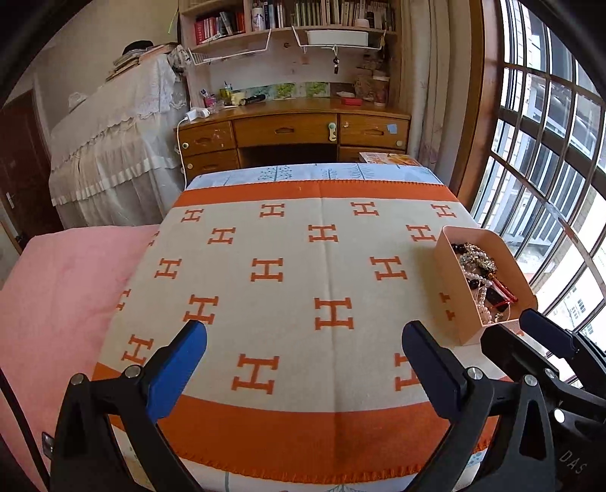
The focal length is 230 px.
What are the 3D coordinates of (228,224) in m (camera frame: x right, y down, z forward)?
(-0.136, -0.061, 0.415)

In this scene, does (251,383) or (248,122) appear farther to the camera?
(248,122)

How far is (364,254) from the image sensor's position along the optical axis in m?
0.340

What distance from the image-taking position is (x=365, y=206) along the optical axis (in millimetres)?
426

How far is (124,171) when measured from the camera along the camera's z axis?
1006 millimetres

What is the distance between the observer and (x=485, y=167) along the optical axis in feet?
2.201

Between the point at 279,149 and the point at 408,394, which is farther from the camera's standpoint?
the point at 279,149

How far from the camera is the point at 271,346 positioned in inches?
9.80

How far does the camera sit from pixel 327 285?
1.002 feet

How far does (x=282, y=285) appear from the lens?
0.309m

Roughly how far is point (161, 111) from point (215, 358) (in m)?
1.347

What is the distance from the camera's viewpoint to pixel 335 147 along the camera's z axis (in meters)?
1.026

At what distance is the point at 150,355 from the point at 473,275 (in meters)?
0.458

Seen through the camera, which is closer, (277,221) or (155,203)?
(277,221)

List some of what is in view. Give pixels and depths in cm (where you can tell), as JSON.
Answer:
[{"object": "orange-bordered blanket", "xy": [288, 246], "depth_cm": 36.2}, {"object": "wooden desk", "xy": [295, 129], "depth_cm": 96.4}, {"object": "pink quilt", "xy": [57, 295]}]

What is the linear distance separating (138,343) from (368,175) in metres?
0.572

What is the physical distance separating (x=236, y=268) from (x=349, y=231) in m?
0.191

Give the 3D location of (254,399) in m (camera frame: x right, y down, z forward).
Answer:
(-0.049, 0.147, 0.205)
